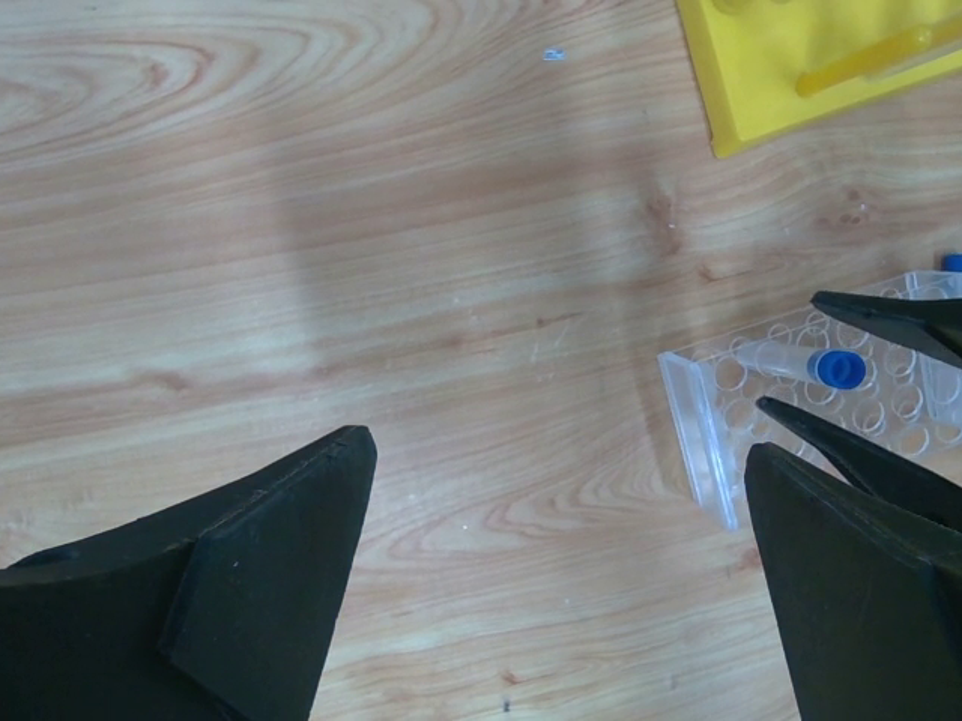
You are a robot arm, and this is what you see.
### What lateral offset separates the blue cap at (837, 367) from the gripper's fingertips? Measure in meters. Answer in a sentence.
The lateral move that lines the hand up with the blue cap at (837, 367) is 0.091 m to the right.

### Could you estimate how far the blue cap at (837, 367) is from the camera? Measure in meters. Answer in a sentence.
The blue cap at (837, 367) appears at a camera distance of 0.213 m.

